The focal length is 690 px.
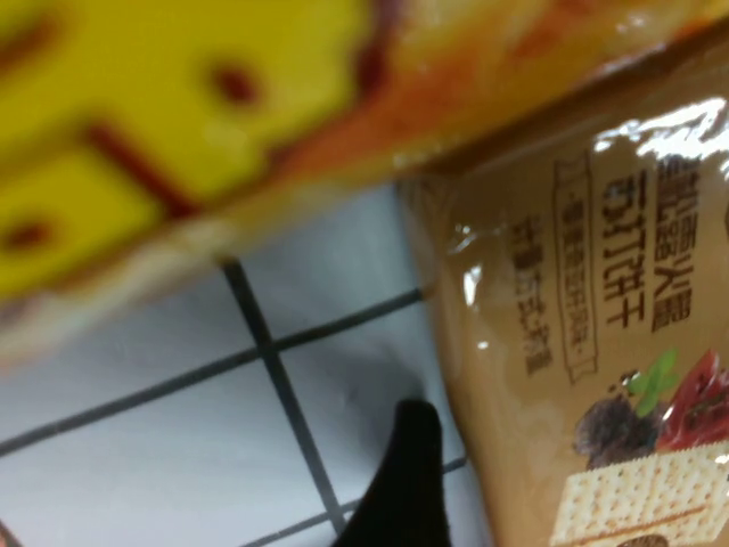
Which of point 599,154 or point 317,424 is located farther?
point 317,424

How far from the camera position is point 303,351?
105mm

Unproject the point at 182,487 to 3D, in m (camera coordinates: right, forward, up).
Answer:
(-0.029, 0.112, -0.033)

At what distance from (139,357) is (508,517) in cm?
6.7

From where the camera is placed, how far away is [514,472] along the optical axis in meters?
0.112

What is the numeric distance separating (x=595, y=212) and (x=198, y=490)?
7.6cm

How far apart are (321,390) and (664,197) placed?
57 millimetres

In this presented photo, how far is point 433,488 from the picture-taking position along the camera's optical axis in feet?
0.279

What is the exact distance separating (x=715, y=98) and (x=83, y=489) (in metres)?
0.104

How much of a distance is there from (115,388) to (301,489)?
0.038 m

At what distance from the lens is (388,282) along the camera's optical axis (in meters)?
0.102

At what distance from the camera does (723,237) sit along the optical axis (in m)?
0.095

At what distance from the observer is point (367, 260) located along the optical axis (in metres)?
0.100

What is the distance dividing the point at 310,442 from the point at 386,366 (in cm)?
1.9

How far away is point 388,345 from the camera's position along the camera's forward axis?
109mm

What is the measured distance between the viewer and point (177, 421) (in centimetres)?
10.6

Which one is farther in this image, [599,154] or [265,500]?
[265,500]

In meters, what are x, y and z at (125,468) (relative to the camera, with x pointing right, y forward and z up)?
(-0.036, 0.107, -0.029)

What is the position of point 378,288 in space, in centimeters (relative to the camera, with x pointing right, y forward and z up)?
(0.3, 10.3, -0.1)

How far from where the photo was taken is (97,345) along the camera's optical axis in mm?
95
